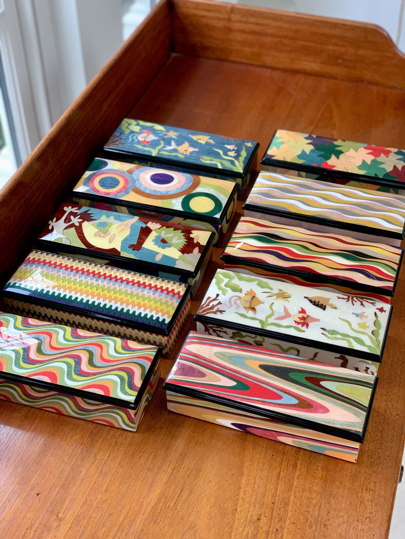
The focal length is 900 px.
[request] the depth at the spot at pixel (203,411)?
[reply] 94.2 cm
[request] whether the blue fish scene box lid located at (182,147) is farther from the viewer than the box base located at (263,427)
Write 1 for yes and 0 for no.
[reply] 1
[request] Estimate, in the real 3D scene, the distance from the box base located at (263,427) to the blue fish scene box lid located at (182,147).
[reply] 45.5 cm
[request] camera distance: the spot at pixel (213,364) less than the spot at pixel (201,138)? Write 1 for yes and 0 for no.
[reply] 1
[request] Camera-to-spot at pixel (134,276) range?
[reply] 103.3 cm
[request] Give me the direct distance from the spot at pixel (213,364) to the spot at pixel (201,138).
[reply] 40.7 cm
